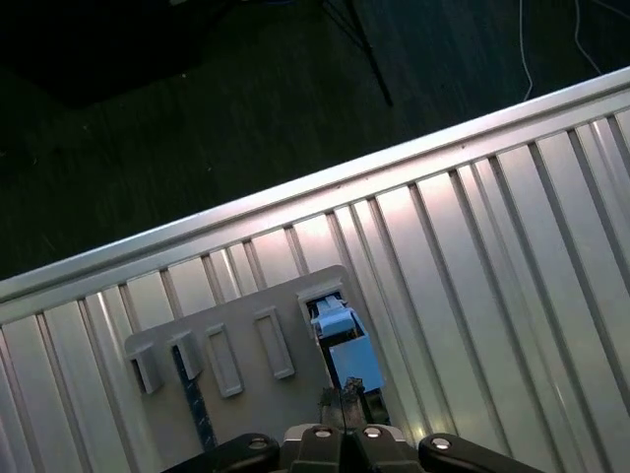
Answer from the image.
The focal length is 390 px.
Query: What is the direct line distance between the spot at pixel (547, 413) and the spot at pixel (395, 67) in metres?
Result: 1.106 metres
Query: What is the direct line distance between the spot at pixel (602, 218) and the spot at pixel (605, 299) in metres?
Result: 0.074 metres
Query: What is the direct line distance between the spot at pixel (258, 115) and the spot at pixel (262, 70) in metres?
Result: 0.144 metres
